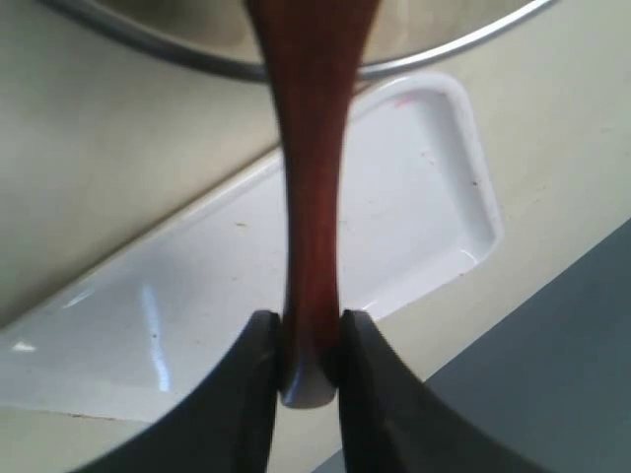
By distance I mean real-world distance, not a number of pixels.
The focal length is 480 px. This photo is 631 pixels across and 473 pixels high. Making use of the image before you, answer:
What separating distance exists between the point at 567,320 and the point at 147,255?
0.379 m

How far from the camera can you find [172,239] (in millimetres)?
200

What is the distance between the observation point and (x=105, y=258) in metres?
0.195

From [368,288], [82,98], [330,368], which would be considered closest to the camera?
[330,368]

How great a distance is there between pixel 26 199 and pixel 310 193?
0.119 meters

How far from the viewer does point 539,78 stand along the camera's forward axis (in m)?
0.207

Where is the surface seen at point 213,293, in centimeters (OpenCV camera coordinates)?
(-5.0, 3.8, 24.2)

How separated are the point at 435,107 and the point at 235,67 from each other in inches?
5.17

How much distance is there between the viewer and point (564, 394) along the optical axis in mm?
442

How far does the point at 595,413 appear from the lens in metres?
0.428

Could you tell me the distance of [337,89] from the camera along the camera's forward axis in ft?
0.265

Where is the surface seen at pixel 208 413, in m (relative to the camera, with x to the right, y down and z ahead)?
(-0.016, 0.030, 0.073)

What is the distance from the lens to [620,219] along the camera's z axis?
0.373 meters

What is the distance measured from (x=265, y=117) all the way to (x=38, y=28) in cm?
7.1

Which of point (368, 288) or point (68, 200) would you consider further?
point (368, 288)

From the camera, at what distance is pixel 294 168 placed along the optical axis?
8.7 centimetres

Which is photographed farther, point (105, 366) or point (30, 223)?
point (105, 366)

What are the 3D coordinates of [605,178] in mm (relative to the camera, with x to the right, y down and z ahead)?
(183, -23, 307)

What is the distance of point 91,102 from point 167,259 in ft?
0.274

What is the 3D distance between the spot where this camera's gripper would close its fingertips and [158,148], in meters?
0.087

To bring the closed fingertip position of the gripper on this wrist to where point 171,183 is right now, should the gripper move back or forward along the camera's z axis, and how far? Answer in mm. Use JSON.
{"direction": "forward", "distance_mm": 57}

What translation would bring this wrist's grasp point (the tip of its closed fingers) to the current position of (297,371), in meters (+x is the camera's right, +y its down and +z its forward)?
(-0.003, 0.003, -0.011)

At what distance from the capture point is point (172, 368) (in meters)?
0.291

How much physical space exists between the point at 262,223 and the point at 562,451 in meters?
0.403

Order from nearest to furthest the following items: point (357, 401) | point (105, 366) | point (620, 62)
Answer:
point (357, 401)
point (620, 62)
point (105, 366)

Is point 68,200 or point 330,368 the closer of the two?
point 330,368

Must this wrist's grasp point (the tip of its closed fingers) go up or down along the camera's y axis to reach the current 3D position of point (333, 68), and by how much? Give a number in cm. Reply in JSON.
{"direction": "up", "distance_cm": 5.6}
